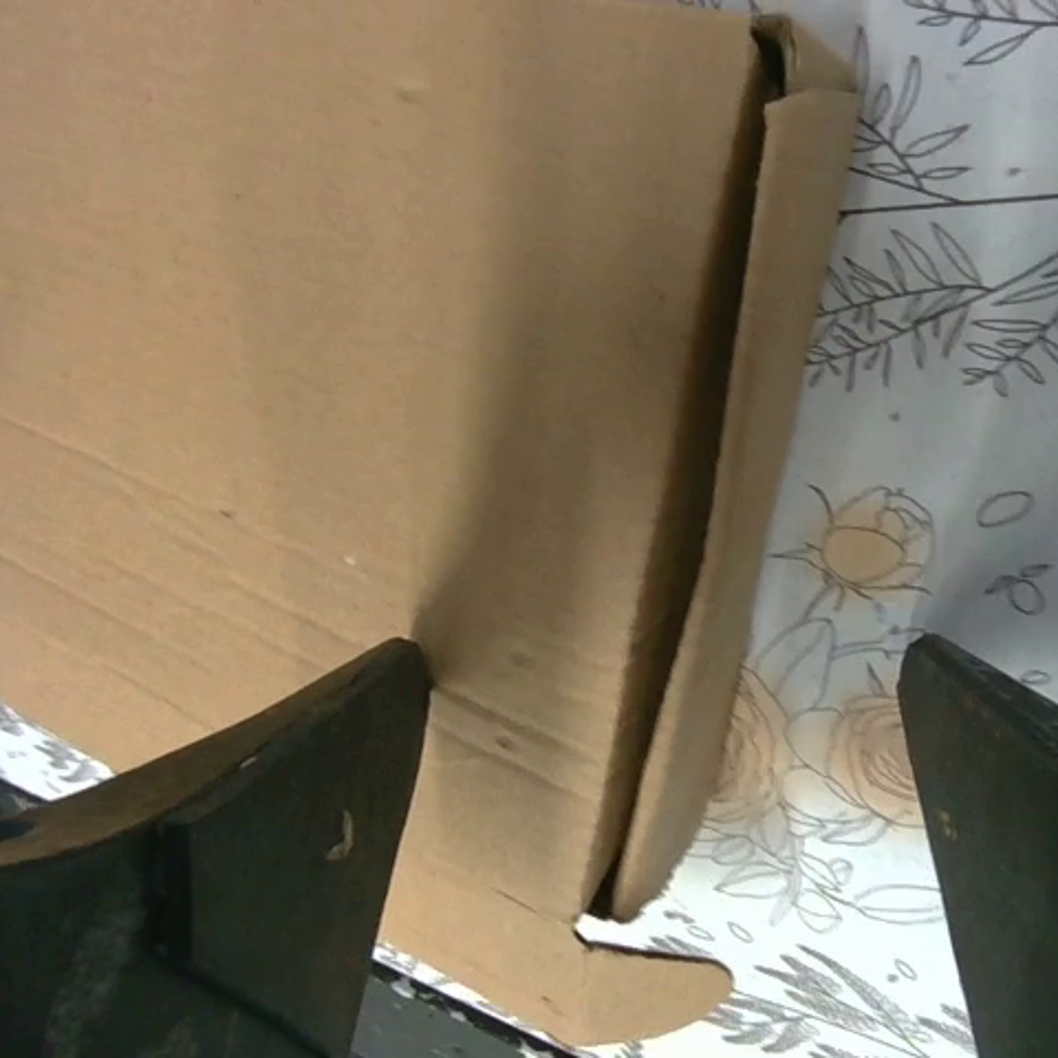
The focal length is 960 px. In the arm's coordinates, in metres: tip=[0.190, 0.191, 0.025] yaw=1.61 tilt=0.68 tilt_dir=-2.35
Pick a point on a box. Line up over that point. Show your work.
Box: at (300, 378)
Where the gripper would land: (662, 656)
Gap right in the image ≈ -0.054 m
Gap up in the image ≈ 0.041 m
Image right, in the arm's axes = (cos(yaw), sin(yaw)) = (cos(1.61), sin(1.61)) = (-0.039, 0.999)
Image up, in the arm's axes = (-sin(yaw), cos(yaw)) = (-0.999, -0.039)
Move = gap right × image right + gap up × image up = -0.054 × (-0.039, 0.999) + 0.041 × (-0.999, -0.039) = (-0.039, -0.056) m
Goal = tip + move = (0.190, 0.191) + (-0.039, -0.056) = (0.151, 0.135) m
Length of the move = √((-0.039)² + (-0.056)²) = 0.068 m
Lined up to begin with (within 0.02 m)? 0.068 ≥ 0.02, so no
